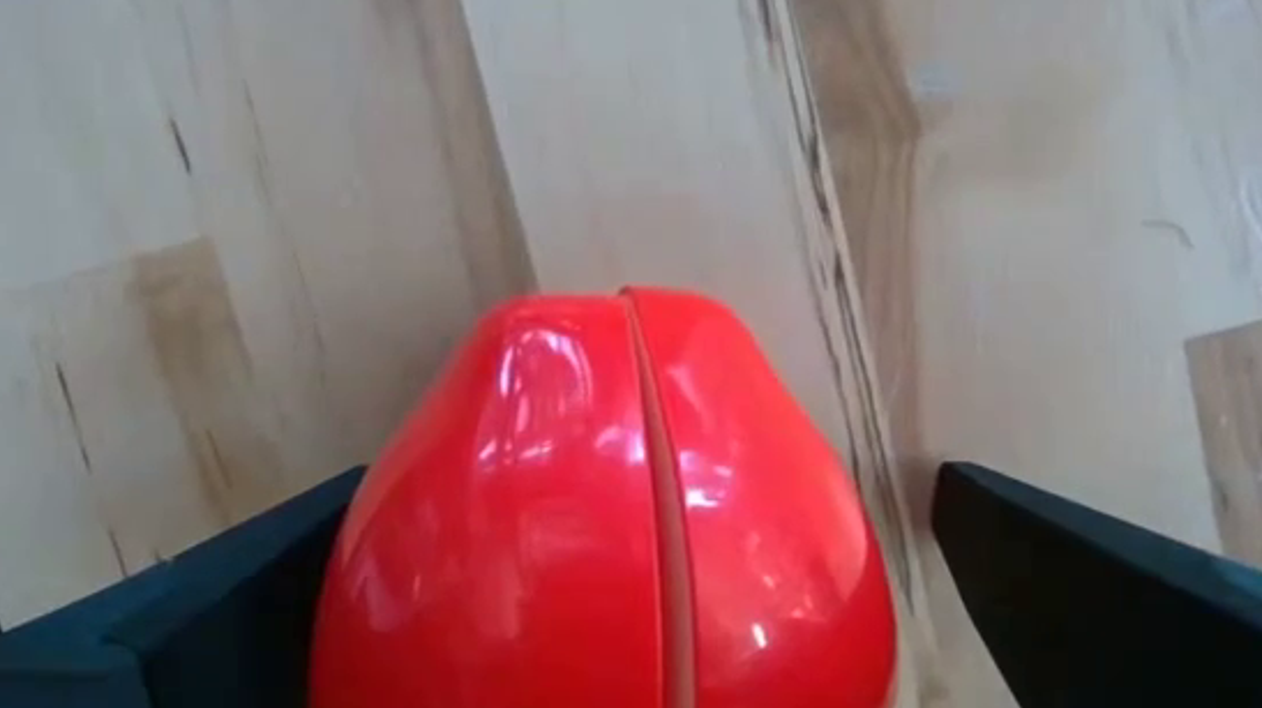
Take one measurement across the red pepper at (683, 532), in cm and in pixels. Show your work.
Real size ≈ 5.7 cm
Opposite edges: (340, 532), (873, 532)
Apparent size = 873 − 340 = 533 px
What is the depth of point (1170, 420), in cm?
11.1
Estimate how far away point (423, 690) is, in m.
0.07
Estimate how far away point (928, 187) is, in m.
0.11
